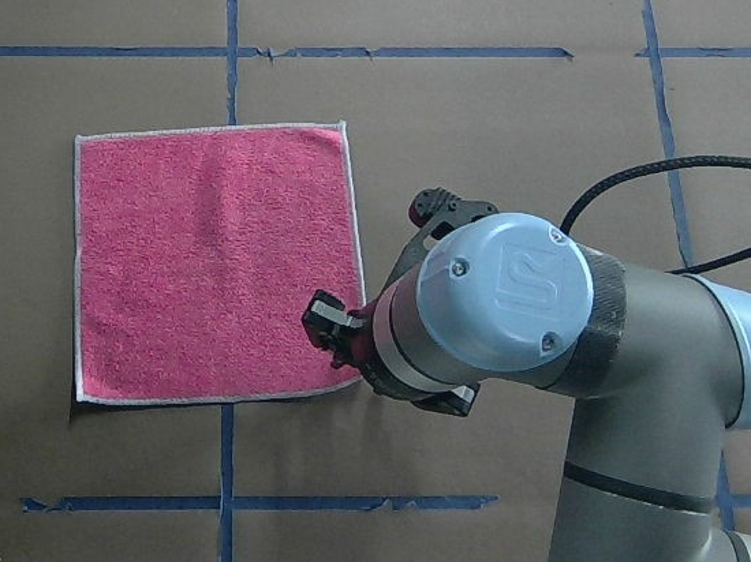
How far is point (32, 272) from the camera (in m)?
0.82
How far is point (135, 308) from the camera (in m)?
0.81
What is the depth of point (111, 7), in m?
0.91
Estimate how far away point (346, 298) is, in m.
0.81
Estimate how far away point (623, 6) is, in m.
0.92
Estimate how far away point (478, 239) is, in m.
0.47
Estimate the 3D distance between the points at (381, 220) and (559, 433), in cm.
22.7
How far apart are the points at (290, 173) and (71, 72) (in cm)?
22.6
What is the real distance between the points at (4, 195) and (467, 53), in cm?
44.6
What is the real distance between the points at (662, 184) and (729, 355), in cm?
39.7
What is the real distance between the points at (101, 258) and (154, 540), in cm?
23.4
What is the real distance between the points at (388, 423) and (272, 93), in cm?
31.1
